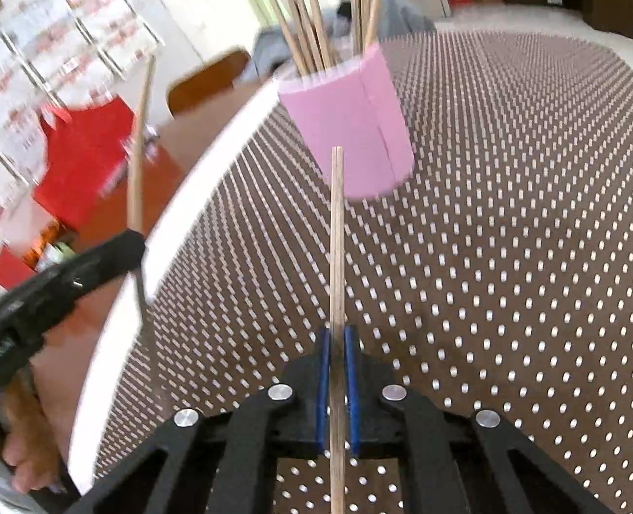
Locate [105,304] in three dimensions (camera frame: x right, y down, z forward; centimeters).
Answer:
(-35.7, 7.7, 42.2)

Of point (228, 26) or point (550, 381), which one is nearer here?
point (550, 381)

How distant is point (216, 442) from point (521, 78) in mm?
520

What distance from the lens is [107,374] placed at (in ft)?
1.082

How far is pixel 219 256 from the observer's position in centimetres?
35.5

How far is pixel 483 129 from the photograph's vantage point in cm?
29.3

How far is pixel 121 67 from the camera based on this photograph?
893mm

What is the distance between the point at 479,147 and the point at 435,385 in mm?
247

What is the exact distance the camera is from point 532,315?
17.6 cm

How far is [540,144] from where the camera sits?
0.815 ft

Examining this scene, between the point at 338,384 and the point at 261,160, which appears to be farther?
the point at 261,160

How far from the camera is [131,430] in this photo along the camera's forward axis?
10.37 inches

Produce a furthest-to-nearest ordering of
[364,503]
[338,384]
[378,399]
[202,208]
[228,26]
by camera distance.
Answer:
[228,26] → [202,208] → [364,503] → [338,384] → [378,399]

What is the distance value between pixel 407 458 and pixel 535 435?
0.506 ft

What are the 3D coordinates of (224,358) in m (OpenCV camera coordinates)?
(-0.088, 0.095, 0.269)

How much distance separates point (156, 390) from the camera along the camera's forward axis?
0.921 feet

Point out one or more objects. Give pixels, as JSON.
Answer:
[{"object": "red bag", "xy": [76, 153]}]

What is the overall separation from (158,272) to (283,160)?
0.241m
